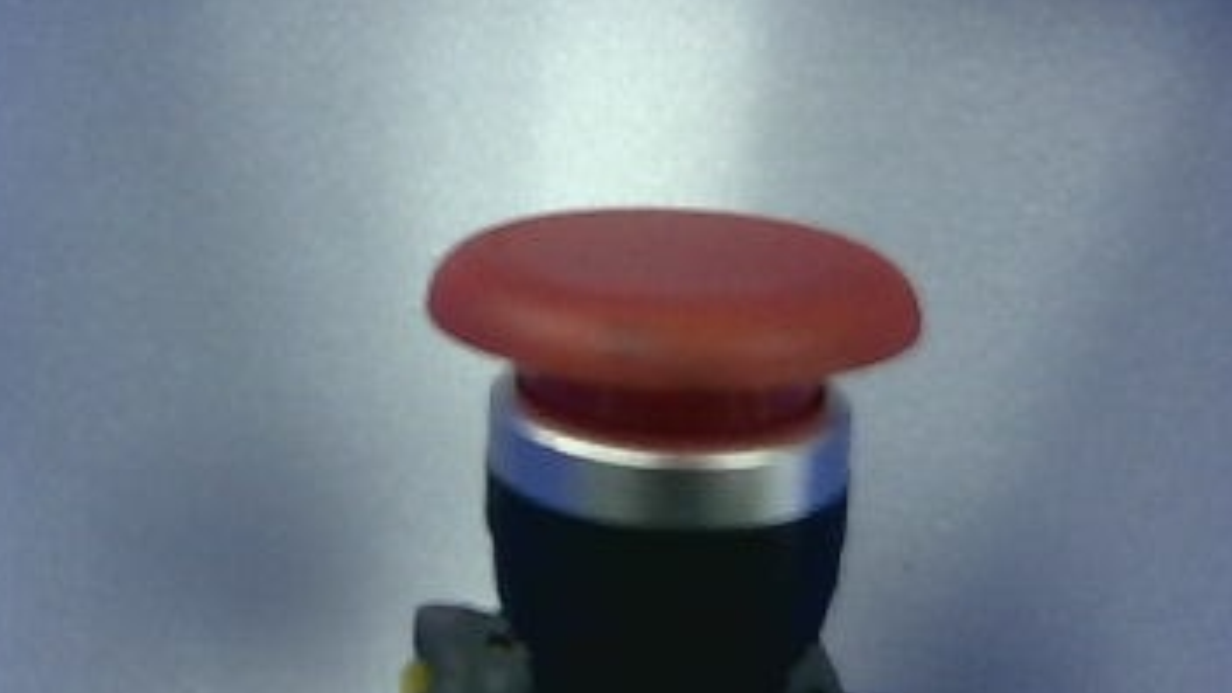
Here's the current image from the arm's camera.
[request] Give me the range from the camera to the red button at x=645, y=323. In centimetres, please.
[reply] 13.3cm.
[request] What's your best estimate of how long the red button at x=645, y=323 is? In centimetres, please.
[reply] That's around 4.2cm.
